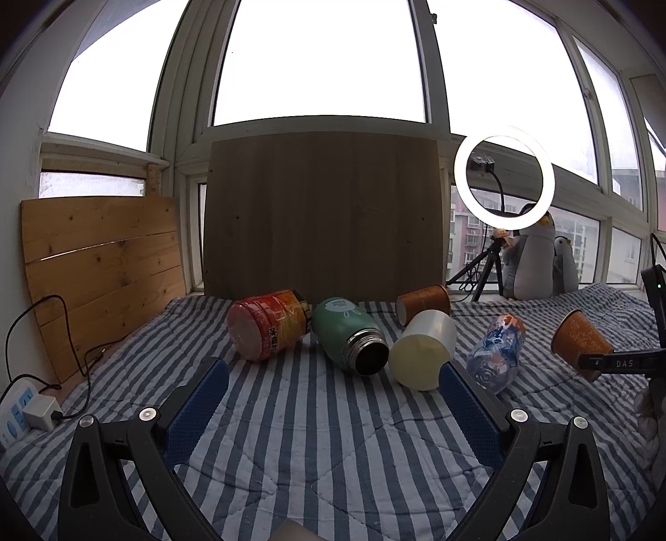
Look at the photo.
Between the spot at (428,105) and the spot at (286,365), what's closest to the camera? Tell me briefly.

The spot at (286,365) is nearer the lens.

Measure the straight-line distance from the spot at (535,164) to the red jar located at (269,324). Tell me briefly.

0.838 meters

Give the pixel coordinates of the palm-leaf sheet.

I don't see a palm-leaf sheet.

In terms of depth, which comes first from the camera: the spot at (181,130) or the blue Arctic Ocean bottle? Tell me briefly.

Should be the blue Arctic Ocean bottle.

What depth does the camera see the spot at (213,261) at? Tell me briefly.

It's roughly 0.545 meters from the lens.

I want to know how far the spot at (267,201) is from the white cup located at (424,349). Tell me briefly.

Estimated: 0.444 meters.

